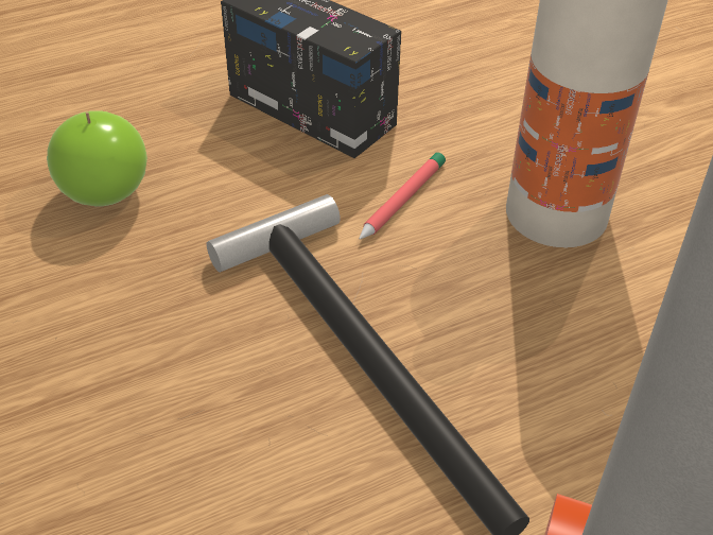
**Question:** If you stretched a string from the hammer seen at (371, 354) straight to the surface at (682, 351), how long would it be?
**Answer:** about 0.415 metres

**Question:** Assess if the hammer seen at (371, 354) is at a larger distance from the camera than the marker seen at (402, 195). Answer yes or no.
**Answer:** no

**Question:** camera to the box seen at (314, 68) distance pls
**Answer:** about 0.848 metres

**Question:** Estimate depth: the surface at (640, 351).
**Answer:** about 0.729 metres

